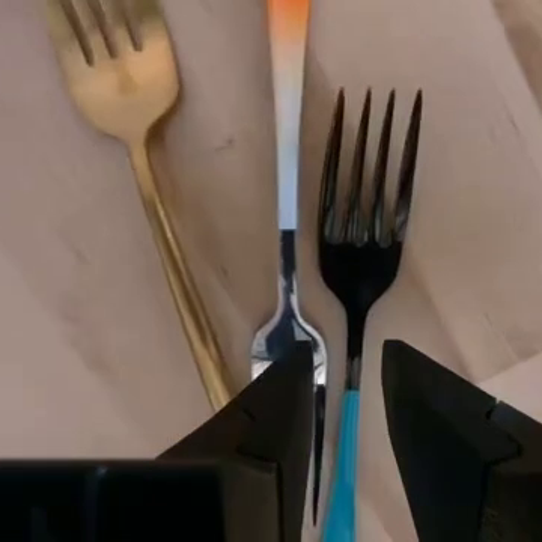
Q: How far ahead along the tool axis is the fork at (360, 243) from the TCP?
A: 1.9 cm
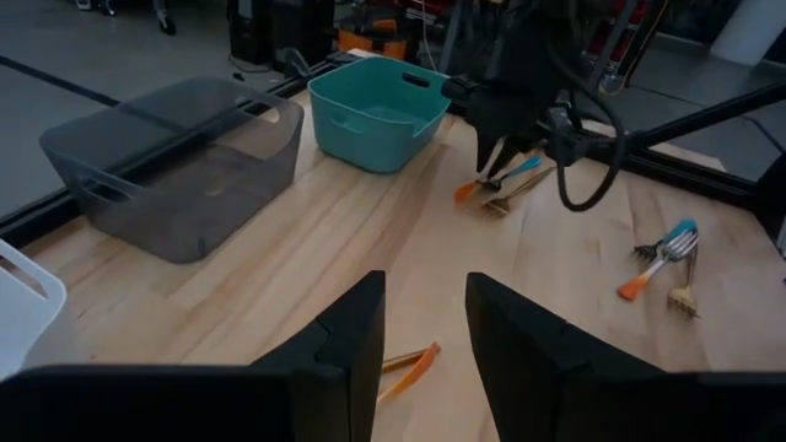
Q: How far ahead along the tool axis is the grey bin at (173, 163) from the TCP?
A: 33.4 cm
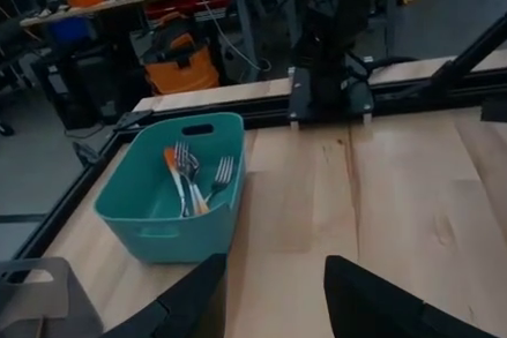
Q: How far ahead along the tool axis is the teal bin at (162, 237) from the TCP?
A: 24.2 cm
